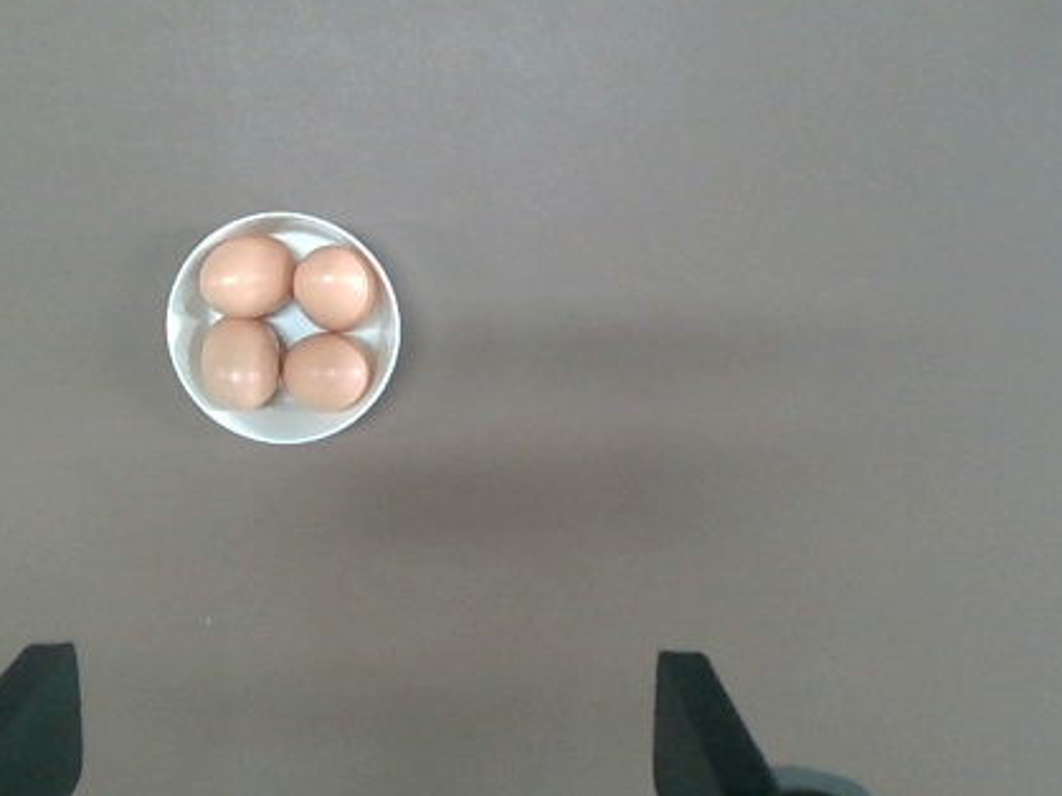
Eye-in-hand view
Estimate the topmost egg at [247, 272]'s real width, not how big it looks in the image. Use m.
0.045

